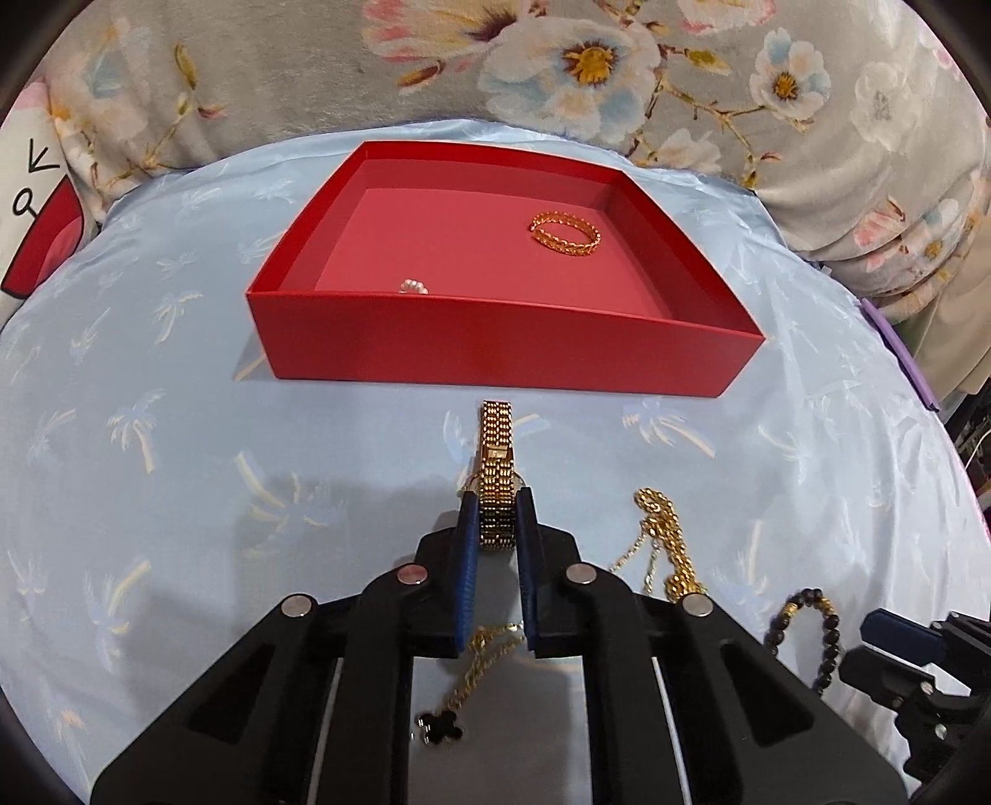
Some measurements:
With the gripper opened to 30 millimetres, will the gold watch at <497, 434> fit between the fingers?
Yes
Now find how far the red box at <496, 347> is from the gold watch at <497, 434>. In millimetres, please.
About 35 millimetres
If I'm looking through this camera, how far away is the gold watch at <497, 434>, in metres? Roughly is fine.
About 0.15 metres
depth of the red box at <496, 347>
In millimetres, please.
About 154 millimetres
